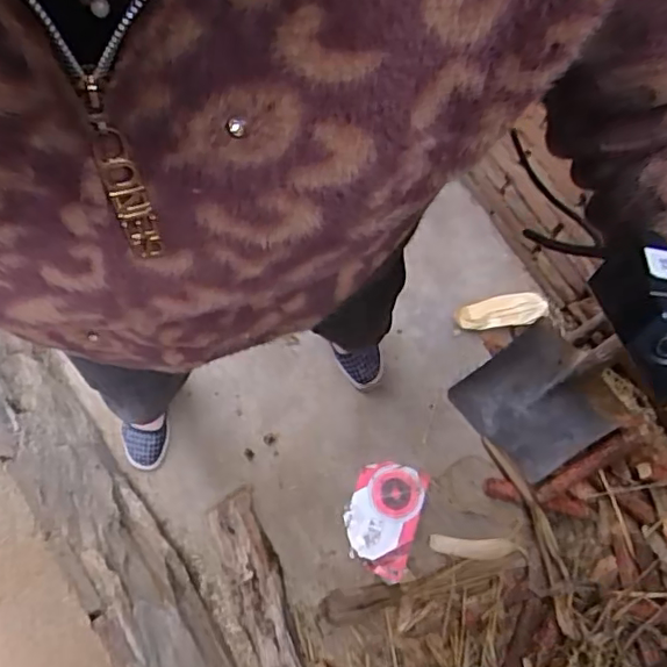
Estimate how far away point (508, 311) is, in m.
1.274
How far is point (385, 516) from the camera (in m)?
1.206
